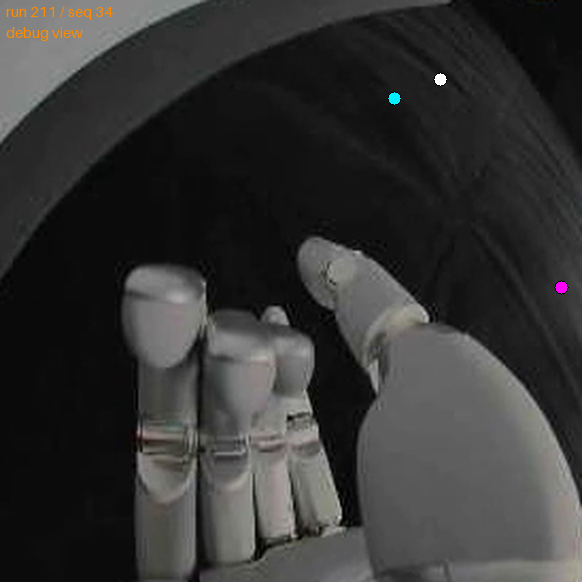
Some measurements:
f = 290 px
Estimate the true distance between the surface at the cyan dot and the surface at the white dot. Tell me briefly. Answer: Around 359 mm.
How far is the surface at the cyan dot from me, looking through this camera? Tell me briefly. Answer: I'd say 939 mm.
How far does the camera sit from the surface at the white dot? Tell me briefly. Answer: Estimated at 1063 mm.
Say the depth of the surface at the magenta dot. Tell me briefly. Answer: Close to 980 mm.
